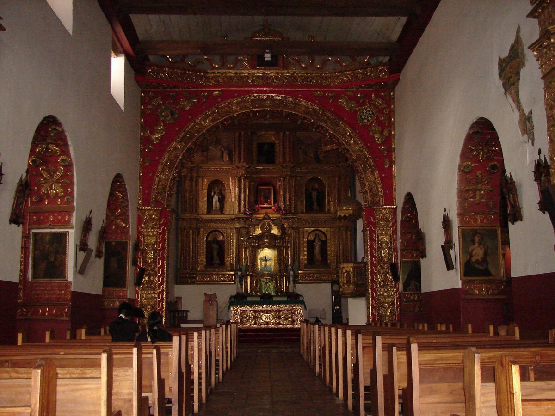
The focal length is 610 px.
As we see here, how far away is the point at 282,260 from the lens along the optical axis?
22703 millimetres

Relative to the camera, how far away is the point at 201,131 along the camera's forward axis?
16.4m

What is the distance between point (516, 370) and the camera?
8.08 feet

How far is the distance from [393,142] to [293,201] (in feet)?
24.2

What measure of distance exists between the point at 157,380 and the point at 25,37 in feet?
18.5

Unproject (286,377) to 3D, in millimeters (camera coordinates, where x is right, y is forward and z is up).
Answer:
(164, 10562, -2928)

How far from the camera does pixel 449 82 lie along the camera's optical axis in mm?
11758

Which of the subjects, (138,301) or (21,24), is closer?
(21,24)

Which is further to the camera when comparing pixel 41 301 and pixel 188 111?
pixel 188 111

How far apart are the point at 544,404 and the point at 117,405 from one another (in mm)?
2980

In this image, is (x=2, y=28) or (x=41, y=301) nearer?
(x=2, y=28)

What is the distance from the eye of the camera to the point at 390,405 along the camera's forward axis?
5633 millimetres

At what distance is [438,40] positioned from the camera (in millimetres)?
12641

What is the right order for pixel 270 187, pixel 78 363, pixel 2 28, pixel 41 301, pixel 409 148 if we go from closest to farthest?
pixel 78 363
pixel 2 28
pixel 41 301
pixel 409 148
pixel 270 187

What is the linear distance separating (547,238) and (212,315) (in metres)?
11.1

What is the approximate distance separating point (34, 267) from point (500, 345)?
27.0 feet

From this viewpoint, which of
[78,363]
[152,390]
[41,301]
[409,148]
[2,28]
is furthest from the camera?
[409,148]

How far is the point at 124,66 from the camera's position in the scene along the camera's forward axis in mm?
14750

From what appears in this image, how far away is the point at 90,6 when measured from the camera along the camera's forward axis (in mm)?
11875

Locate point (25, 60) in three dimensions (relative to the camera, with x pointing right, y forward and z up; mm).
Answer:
(-3543, 8602, 2079)

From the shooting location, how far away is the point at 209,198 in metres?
23.4

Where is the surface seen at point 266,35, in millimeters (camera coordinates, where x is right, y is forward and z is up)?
(-280, 15734, 4434)

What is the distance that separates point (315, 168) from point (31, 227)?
1397 cm
